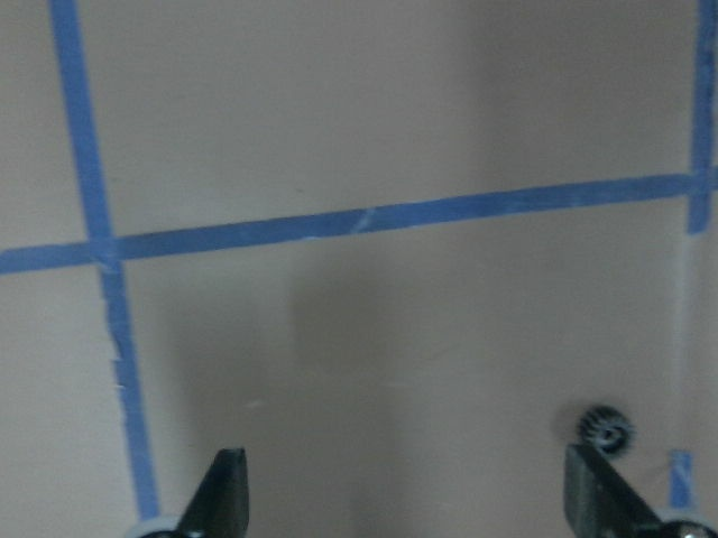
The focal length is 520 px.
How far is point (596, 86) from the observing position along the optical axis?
0.211m

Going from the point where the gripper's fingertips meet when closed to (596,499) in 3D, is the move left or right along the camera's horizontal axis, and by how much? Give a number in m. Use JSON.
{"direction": "right", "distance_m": 0.044}

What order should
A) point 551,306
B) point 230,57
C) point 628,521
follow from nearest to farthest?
1. point 628,521
2. point 230,57
3. point 551,306

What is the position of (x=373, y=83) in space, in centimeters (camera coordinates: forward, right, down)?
(20.7, 0.4, -7.5)

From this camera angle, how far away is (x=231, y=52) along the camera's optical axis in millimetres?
202

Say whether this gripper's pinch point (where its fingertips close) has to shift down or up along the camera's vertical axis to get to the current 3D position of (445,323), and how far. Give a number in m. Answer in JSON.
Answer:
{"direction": "up", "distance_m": 0.035}

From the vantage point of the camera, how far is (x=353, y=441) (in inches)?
9.19

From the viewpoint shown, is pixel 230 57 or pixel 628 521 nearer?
pixel 628 521

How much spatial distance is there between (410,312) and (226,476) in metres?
0.115

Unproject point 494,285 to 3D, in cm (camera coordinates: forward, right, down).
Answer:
(22.3, 5.7, 0.6)

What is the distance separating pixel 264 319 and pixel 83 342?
0.076m

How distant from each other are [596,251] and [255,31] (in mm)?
166

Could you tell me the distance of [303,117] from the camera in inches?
8.18

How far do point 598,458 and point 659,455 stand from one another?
14.0cm

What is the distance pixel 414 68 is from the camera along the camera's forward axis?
20.6 cm

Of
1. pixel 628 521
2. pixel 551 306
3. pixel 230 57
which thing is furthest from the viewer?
pixel 551 306

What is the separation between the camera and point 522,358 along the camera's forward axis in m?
0.230

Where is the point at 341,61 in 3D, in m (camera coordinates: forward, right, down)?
(0.205, -0.008, -0.083)

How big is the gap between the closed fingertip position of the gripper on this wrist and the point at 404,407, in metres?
0.072

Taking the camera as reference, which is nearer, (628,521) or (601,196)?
(628,521)

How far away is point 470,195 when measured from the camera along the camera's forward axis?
216 mm

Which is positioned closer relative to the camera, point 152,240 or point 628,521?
point 628,521

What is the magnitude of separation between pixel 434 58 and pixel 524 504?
0.666ft

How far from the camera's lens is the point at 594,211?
220 mm

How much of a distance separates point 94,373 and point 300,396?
88 mm

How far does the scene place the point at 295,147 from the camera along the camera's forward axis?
8.25 inches

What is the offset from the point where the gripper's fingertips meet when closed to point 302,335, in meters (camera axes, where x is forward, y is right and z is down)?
(0.063, -0.038, -0.030)
